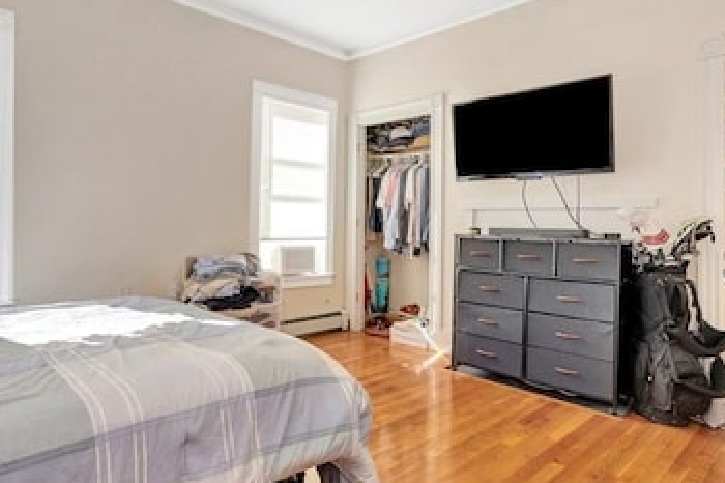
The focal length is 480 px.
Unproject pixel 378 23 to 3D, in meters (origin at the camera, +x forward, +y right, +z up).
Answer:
(3.93, 0.07, 1.76)

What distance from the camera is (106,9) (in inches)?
107

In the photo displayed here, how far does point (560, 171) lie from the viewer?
10.9 ft

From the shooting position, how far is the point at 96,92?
271cm

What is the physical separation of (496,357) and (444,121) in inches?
71.1

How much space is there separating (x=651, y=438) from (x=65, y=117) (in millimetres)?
3569

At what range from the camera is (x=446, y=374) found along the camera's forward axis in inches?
142

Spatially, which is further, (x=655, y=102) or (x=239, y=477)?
(x=655, y=102)

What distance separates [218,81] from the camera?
3465mm

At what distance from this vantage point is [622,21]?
332 cm

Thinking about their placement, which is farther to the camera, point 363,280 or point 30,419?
point 363,280

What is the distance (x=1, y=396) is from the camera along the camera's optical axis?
956 mm

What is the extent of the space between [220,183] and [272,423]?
2528 mm

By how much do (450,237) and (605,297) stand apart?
4.08 ft

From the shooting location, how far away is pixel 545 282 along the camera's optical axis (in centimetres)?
330

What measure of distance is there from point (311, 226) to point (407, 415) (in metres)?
2.08

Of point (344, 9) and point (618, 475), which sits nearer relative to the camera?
point (618, 475)

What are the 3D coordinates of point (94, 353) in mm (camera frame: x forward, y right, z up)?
(1311, -800, -333)

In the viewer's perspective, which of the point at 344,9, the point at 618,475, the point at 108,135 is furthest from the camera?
the point at 344,9

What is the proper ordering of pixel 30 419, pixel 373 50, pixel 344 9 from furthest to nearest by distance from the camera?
1. pixel 373 50
2. pixel 344 9
3. pixel 30 419

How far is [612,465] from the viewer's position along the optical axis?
2460 millimetres

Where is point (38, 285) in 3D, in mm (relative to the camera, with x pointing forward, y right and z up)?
(2492, -1896, -259)

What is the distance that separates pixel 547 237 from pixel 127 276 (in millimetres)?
2658
